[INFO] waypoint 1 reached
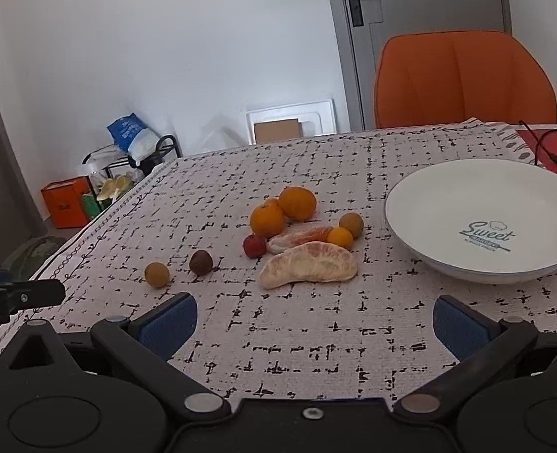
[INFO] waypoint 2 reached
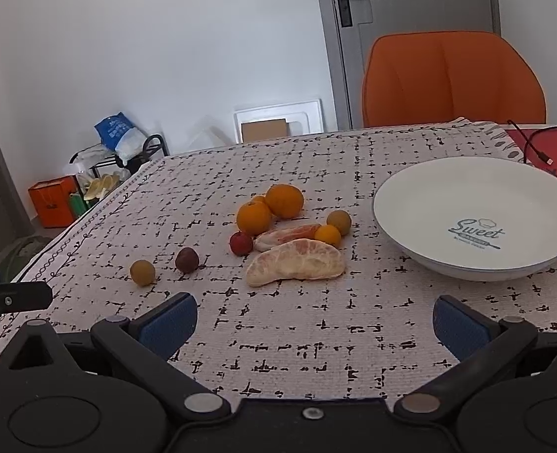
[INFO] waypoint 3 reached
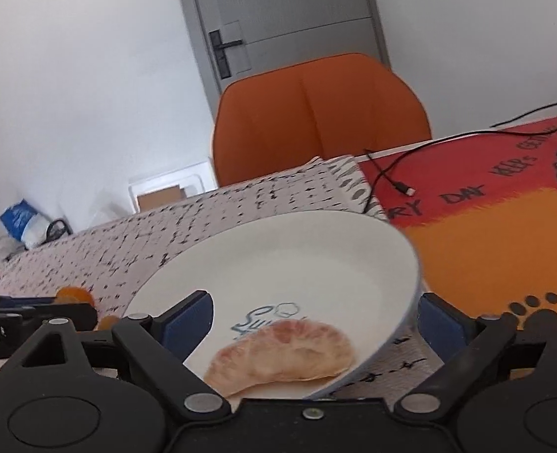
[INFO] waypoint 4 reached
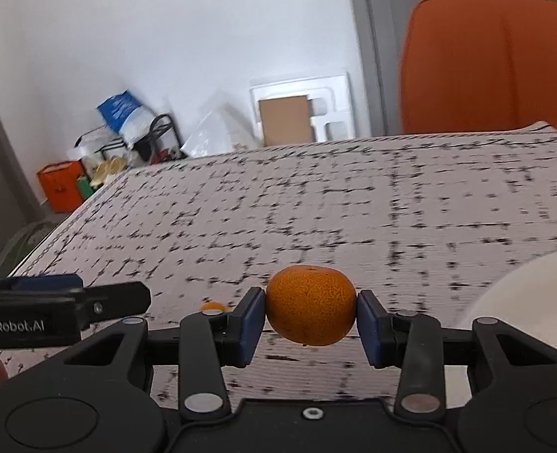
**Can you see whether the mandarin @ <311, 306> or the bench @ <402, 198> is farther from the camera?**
bench

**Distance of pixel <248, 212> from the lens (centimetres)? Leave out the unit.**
35.3

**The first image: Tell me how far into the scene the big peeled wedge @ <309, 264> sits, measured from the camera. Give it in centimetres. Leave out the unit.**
32.9

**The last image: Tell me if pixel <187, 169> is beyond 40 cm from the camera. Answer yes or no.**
yes

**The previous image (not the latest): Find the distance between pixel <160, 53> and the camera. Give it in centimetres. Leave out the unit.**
155.8

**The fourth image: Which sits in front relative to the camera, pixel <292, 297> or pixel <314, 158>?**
pixel <292, 297>

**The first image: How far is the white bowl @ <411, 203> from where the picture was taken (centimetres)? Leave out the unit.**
35.5

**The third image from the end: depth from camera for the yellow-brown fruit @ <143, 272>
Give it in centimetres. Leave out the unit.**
35.5

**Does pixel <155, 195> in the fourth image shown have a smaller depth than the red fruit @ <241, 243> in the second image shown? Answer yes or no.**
no

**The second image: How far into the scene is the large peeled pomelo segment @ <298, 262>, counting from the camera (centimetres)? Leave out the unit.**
32.4

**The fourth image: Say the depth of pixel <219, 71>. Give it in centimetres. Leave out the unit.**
165.6

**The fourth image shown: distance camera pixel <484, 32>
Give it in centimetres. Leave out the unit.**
52.0

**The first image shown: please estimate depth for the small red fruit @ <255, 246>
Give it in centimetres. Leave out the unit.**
37.6

